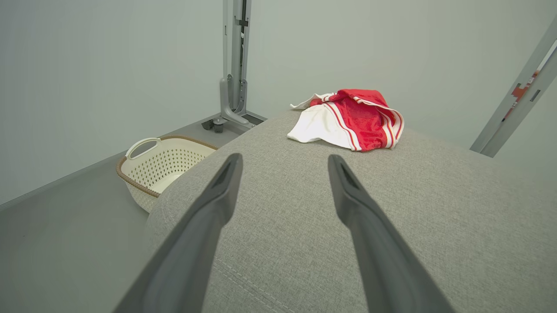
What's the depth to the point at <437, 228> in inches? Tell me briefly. The depth is 9.6 inches.
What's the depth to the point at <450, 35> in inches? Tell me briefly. The depth is 23.8 inches.
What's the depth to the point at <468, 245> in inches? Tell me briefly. The depth is 9.0 inches.
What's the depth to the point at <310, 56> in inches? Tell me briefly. The depth is 33.4 inches.
